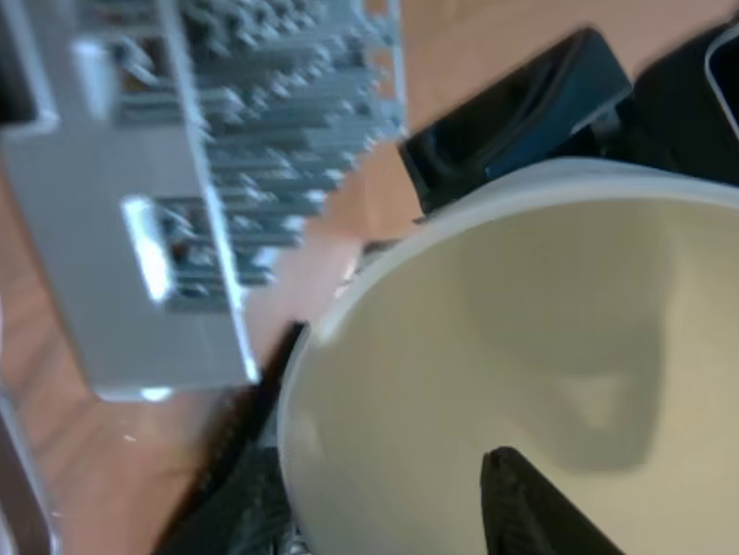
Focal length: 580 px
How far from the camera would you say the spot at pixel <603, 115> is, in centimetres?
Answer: 16.7 centimetres
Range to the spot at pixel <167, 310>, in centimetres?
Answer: 30.5 centimetres
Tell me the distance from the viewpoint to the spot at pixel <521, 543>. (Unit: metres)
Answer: 0.069 metres
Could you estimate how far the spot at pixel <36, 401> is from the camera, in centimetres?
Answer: 30.1 centimetres
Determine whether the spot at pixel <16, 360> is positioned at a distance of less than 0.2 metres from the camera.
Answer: No
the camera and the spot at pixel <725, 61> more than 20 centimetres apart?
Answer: No
